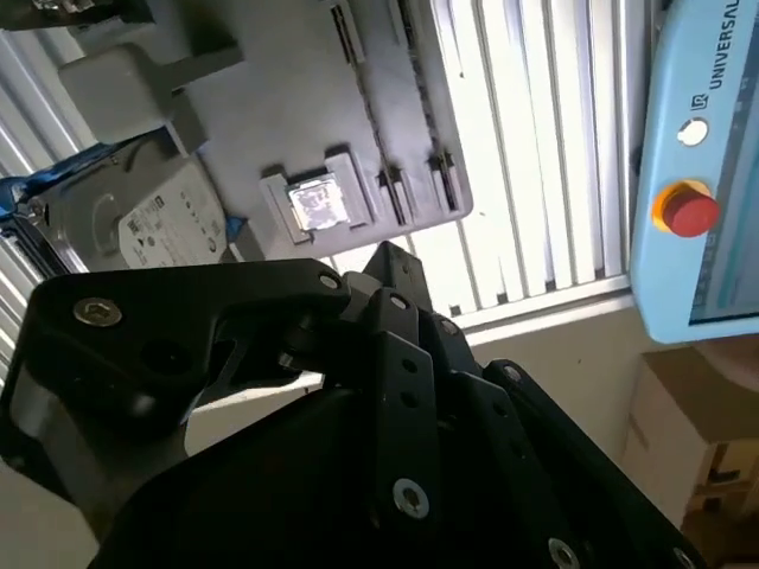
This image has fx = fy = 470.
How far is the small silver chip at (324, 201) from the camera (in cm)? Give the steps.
Physical size ≈ 3.7 cm
Edges: (293, 211), (343, 196)
Size in pixels = sqrt((343 - 293)^2 + (211 - 196)^2) = 52 px
Depth = focal length * physical size / size in pixels = 470 * 3.7 / 52 = 33.4 cm
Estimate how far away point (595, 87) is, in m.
0.303
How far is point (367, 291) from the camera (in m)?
0.127
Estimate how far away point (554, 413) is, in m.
0.104
